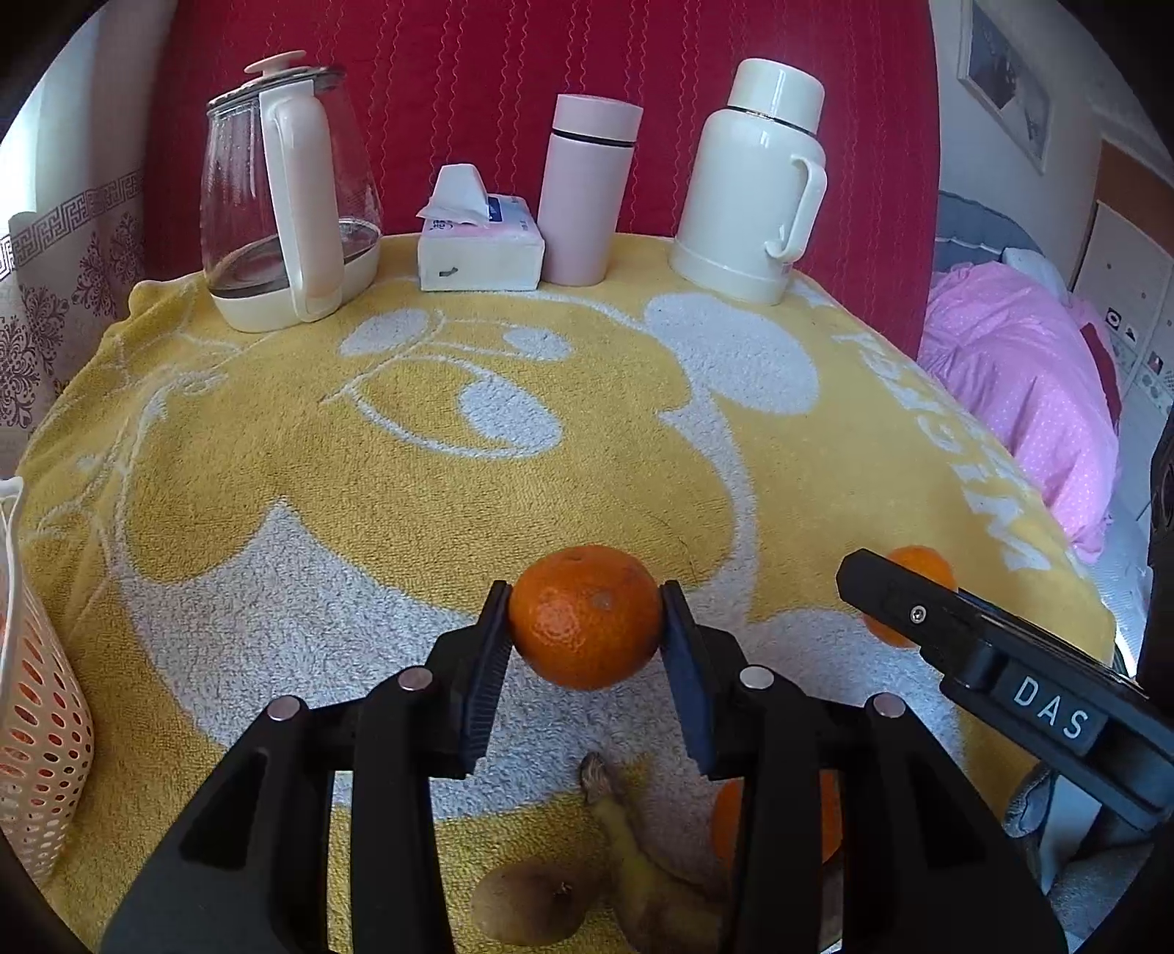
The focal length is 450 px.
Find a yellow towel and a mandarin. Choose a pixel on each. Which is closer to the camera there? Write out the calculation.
Yellow towel: at (514, 514), depth ≈ 17.8 cm
Mandarin: at (585, 618), depth ≈ 10.1 cm
Compare the depths: 10.1 < 17.8
Closer: mandarin
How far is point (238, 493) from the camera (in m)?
0.157
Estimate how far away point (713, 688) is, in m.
0.075
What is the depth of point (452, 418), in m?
0.208
